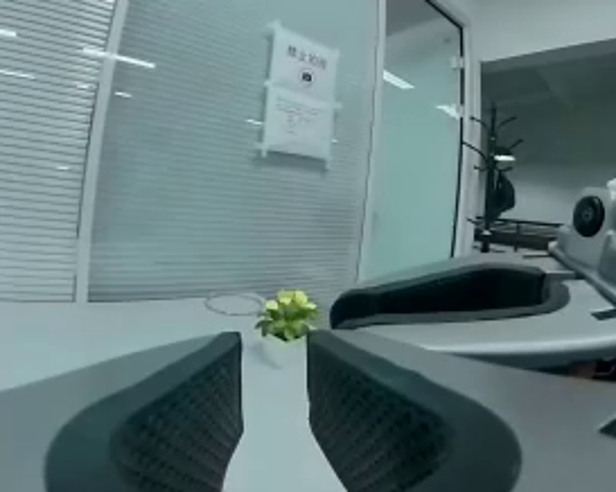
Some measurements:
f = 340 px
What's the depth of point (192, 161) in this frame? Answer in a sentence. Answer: The camera sees point (192, 161) at a depth of 0.953 meters.
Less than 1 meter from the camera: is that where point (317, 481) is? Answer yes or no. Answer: yes
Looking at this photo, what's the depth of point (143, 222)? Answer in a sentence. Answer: Point (143, 222) appears at a camera distance of 0.900 meters.
